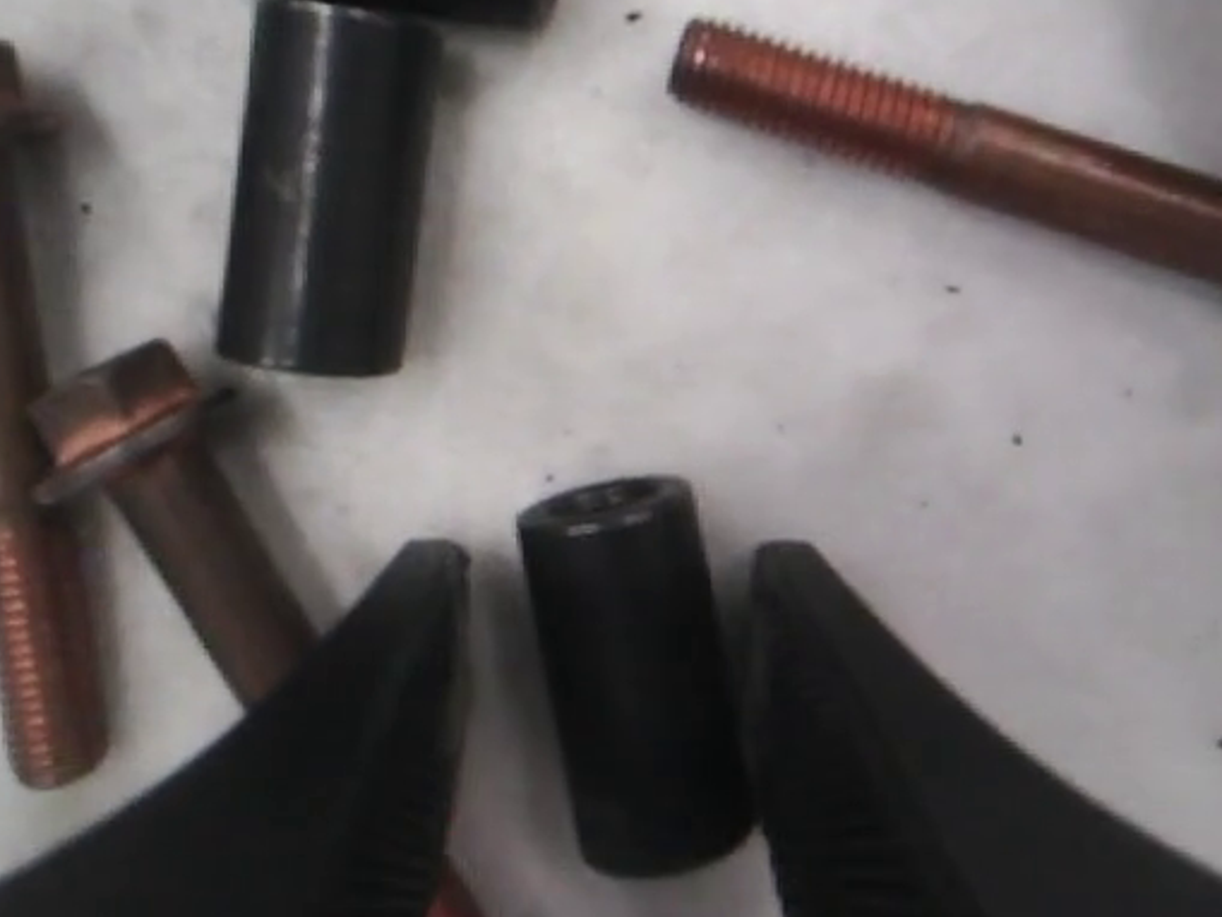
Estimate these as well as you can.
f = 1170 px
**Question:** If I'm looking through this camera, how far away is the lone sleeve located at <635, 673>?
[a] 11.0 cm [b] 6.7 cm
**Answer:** [a]

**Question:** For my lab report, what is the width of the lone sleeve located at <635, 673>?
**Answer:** 1.7 cm

